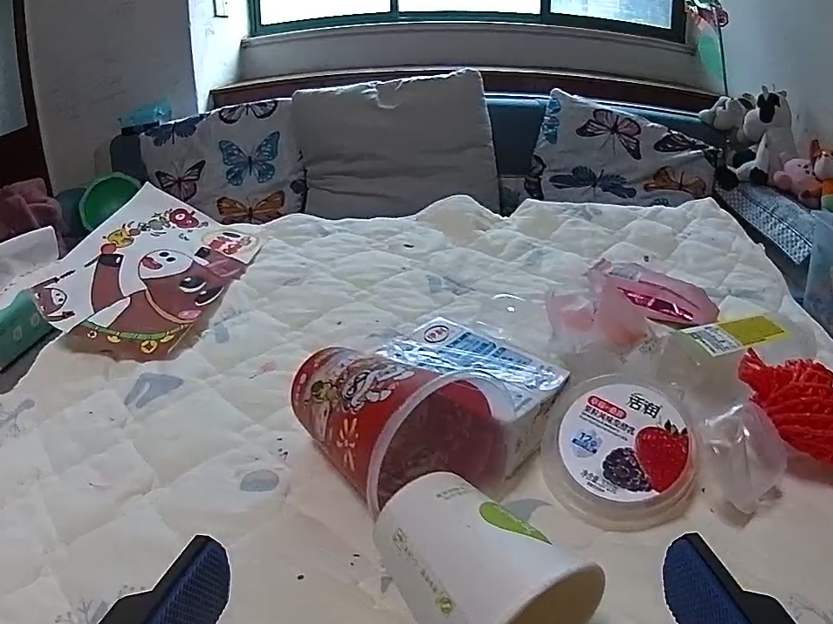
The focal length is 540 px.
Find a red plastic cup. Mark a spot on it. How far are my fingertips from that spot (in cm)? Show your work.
Where the fingertips would meet: at (440, 529), depth ~ 13.1 cm
Red plastic cup: at (391, 422), depth ~ 22.6 cm
Ahead = object depth - fingertip depth = 22.6 - 13.1 = 9.5 cm
Right of the fingertips ~ -2.1 cm
Down from the fingertips ~ -2.1 cm
Total distance = sqrt(ahead**2 + right**2 + down**2) = sqrt(9.5**2 + (-2.1)**2 + (-2.1)**2) = 10.0 cm
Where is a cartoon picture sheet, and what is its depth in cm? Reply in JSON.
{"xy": [144, 277], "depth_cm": 48.4}
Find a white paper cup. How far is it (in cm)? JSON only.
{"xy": [498, 600], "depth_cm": 17.3}
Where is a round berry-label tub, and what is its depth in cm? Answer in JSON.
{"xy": [619, 450], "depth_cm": 28.2}
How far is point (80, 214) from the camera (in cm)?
148.4
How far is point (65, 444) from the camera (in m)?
0.330
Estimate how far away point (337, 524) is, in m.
0.281
